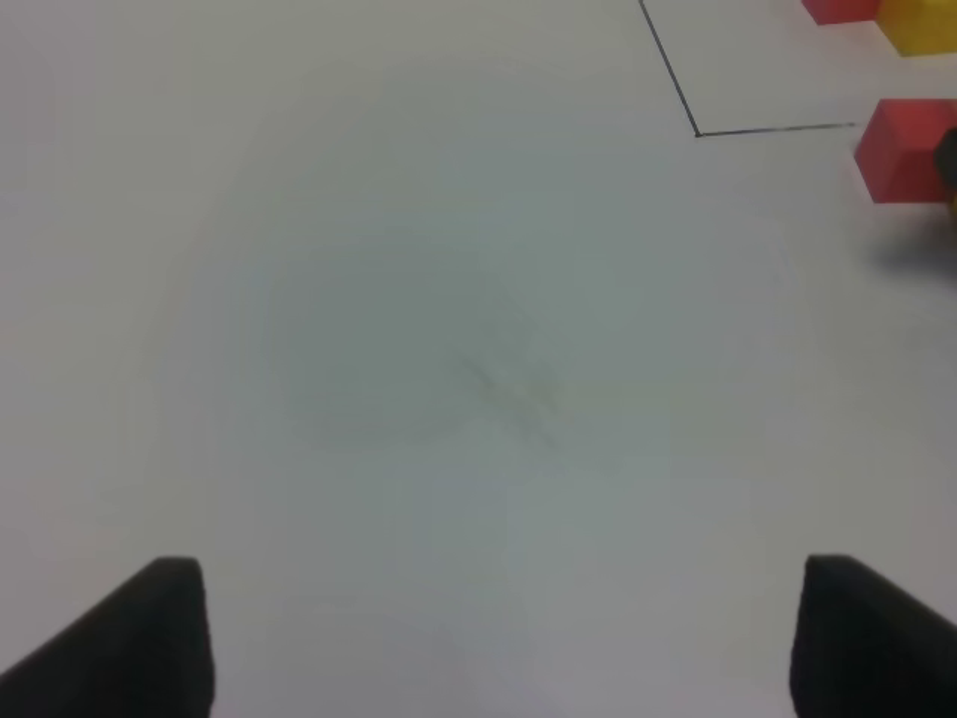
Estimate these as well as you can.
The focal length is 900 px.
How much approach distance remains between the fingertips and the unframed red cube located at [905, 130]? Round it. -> 37 centimetres
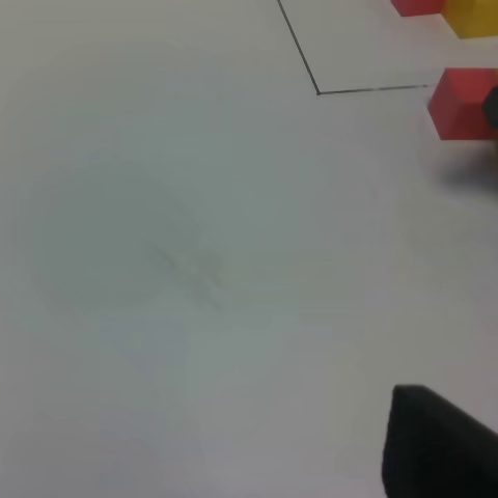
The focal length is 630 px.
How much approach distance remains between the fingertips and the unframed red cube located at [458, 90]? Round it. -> 39 centimetres
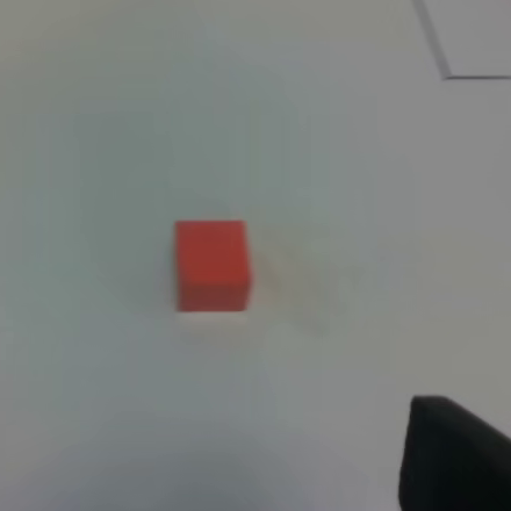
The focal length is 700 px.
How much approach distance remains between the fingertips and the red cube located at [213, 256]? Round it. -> 24 centimetres
